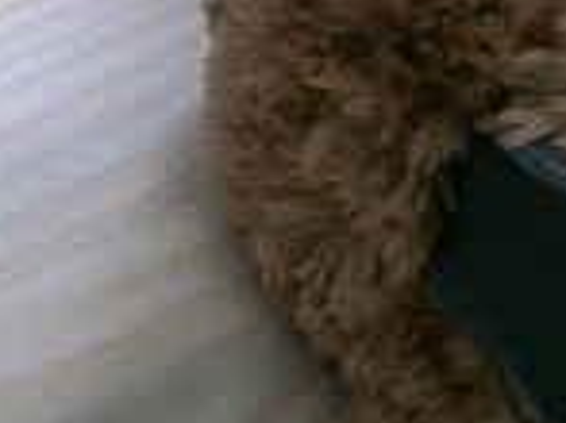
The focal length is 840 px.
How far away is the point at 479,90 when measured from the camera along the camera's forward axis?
0.304 ft

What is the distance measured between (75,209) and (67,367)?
0.03 m

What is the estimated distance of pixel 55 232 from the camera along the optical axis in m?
0.15

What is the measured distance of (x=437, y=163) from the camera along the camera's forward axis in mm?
97

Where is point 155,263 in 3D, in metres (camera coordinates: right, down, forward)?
(-0.024, 0.010, 0.156)

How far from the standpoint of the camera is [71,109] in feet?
0.53

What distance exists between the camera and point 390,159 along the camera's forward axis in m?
0.10

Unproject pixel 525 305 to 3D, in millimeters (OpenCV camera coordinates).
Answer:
(23, 9, 89)

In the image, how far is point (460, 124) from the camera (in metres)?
0.10

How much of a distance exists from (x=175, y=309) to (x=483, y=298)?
0.07 metres

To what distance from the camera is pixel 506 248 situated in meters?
0.09

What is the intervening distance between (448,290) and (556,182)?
21 mm

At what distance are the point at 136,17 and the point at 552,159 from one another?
0.371ft

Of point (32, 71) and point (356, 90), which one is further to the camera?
point (32, 71)

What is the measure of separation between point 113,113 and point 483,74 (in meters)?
0.09

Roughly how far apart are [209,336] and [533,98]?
81 millimetres

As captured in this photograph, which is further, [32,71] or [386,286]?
[32,71]

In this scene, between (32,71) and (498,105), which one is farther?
(32,71)

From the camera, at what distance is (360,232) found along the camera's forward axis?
0.10 meters

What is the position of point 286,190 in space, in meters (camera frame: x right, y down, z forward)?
(0.000, -0.003, 0.112)

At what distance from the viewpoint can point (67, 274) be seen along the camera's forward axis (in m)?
0.15
